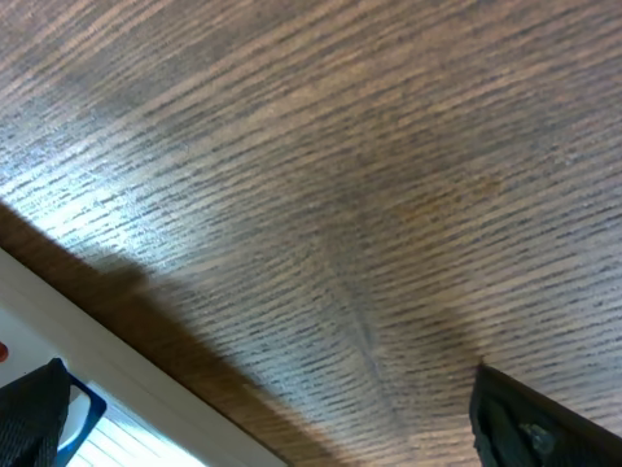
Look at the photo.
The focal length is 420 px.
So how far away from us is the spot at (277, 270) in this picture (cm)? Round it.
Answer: 10 cm.
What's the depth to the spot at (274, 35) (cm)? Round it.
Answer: 9 cm.
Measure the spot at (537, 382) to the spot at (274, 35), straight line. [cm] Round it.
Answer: 10 cm.
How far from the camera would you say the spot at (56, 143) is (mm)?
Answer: 101 mm.
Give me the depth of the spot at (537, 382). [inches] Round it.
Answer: 4 in.
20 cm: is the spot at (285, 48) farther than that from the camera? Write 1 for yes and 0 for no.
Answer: 0
